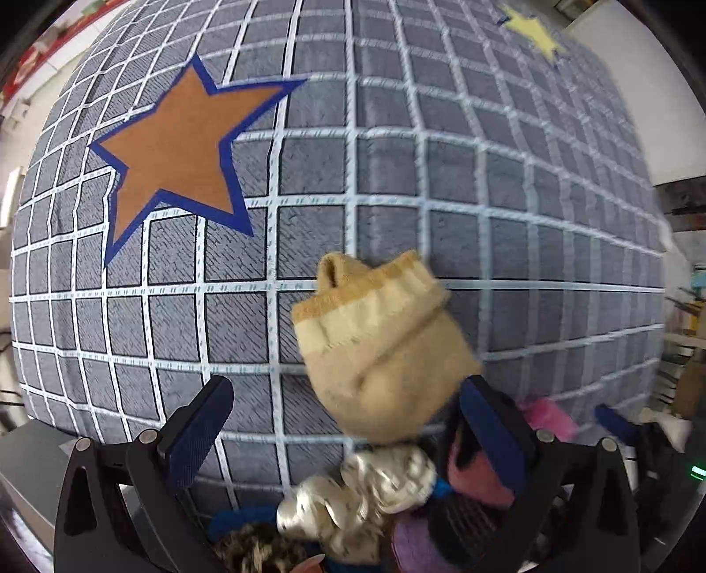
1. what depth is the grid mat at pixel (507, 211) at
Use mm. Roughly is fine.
132mm
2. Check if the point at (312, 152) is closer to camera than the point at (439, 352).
No
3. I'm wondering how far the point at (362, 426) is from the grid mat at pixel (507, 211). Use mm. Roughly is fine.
138mm
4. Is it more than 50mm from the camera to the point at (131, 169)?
Yes
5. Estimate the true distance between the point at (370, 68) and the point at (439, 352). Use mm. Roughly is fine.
165mm
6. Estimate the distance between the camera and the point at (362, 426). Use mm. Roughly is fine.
105mm
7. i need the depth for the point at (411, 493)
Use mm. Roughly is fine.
123mm
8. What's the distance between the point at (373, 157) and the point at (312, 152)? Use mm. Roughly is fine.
31mm
